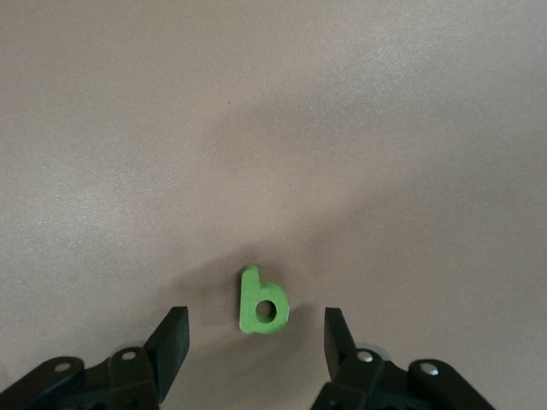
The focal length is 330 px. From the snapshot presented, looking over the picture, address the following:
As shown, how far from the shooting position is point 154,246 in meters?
0.161

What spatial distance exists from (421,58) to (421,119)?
2.8 centimetres

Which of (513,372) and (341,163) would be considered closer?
(341,163)

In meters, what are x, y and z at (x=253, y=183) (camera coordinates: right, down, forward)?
(-0.011, -0.012, 0.160)

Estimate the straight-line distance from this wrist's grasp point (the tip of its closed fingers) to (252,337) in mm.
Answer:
9

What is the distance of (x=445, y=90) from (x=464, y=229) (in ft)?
0.231

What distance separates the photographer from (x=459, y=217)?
0.169 metres

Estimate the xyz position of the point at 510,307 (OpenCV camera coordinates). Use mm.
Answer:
(127, 54, 178)

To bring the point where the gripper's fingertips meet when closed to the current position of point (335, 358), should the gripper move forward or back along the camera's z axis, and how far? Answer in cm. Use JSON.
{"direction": "back", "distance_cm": 3.6}

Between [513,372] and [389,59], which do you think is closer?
[389,59]

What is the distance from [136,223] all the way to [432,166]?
148 millimetres

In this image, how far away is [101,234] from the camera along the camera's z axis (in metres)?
0.159

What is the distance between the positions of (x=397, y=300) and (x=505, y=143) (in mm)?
97

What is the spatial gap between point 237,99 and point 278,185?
0.045m

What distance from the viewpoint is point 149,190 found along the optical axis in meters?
0.158

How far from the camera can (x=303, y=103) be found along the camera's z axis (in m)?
0.157

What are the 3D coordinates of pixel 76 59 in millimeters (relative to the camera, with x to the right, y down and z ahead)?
(-90, -67, 148)

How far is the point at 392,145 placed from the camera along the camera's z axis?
0.532 ft

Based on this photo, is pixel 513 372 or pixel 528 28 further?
pixel 513 372

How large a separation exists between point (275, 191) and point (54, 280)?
0.117 meters

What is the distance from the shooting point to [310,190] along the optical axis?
16.3 centimetres

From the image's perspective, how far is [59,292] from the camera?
0.161m

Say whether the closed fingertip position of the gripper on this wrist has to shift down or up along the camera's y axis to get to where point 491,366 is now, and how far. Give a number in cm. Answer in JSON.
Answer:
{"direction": "down", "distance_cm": 2.6}

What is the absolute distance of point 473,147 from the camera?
16.5 centimetres

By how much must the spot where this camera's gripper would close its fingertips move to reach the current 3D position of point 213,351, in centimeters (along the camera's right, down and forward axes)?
(-2.2, 1.2, 0.7)
